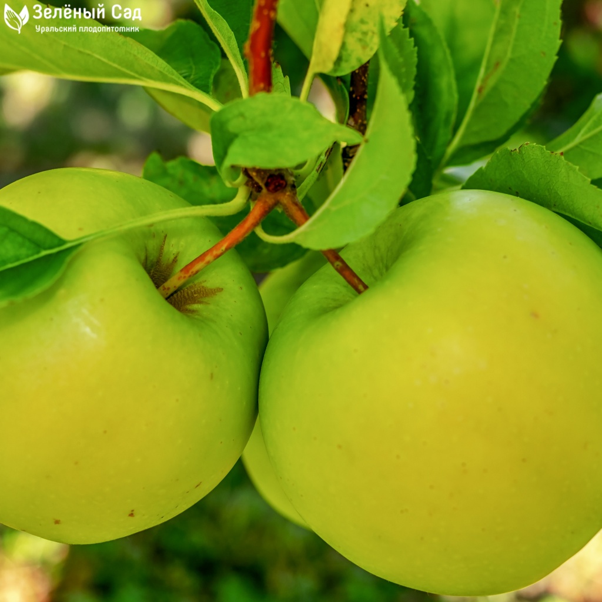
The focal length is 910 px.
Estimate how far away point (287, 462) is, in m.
0.173
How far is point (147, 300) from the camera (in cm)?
16.6
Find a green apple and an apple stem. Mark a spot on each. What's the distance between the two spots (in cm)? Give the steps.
Green apple: at (254, 448), depth ≈ 22.8 cm
Apple stem: at (223, 244), depth ≈ 17.1 cm
Difference in the image plane ≈ 4.8 cm
Depth difference = 22.8 - 17.1 = 5.7 cm
Straight-line distance = √(difference in the image plane² + depth difference²) = √(4.8² + 5.7²) = 7.5 cm
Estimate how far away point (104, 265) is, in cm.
16.3
